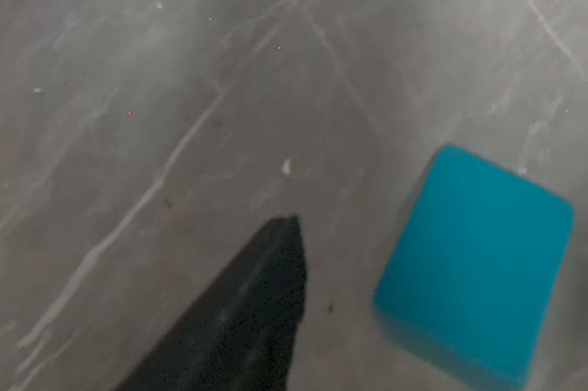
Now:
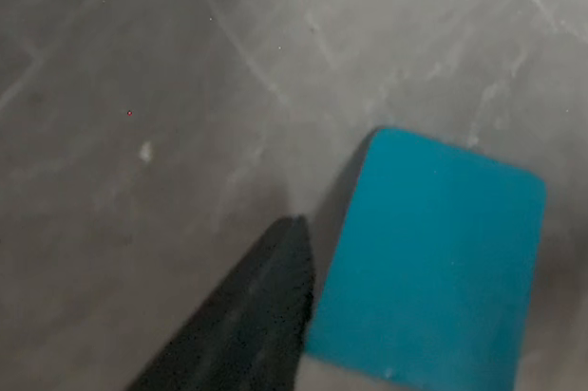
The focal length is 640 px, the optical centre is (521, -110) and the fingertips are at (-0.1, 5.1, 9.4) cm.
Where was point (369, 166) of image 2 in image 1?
[432, 179]
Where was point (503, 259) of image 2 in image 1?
[536, 270]
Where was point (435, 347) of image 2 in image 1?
[472, 338]
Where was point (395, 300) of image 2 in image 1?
[448, 287]
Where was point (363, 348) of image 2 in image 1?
[418, 334]
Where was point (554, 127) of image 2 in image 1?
out of view
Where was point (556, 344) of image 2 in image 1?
out of view
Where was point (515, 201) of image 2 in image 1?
[549, 220]
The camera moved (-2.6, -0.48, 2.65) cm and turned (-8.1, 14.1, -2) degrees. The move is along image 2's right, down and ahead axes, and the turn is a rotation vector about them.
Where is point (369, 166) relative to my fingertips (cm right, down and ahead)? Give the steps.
Same point in image 1: (432, 179)
Lens distortion: small
With the camera's turn undone = (432, 179) rotated by (8.1, -14.1, 2) degrees = (263, 85)
Shift in x = 263 - 369 = -106 px
Pixels from centre = 263 - 521 = -258 px
Depth = (focal length × move right - pixels from centre × move ahead) / shift = (640 × (-2.6) - (-258) × 2.65) / (-106) = (-1664 - (-683.7)) / (-106) = -980.3 / (-106) = 9.2 cm
Right of the camera ≈ -2.2 cm
Down from the camera ≈ 3.7 cm
From the fingertips = (right, down, depth) - fingertips = (-2.2, 3.7, 9.2) - (-0.1, 5.1, 9.4) = (-2.1, -1.4, -0.2) cm
Would the fingertips close on that exact spot? maybe
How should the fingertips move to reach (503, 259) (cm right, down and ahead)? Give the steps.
Same point in image 1: (536, 270)
Lens distortion: small
With the camera's turn undone = (536, 270) rotated by (8.1, -14.1, 2) degrees = (369, 162)
Shift in x = 369 - 503 = -134 px
Pixels from centre = 369 - 521 = -152 px
Depth = (focal length × move right - pixels from centre × move ahead) / shift = (640 × (-2.6) - (-152) × 2.65) / (-134) = (-1664 - (-402.8)) / (-134) = -1261.2 / (-134) = 9.4 cm
Right of the camera ≈ -0.3 cm
Down from the camera ≈ 5.1 cm
From the fingertips = (right, down, depth) - fingertips = (-0.3, 5.1, 9.4) - (-0.1, 5.1, 9.4) = (-0.2, 0.0, 0.0) cm
Would the fingertips close on that exact spot? yes
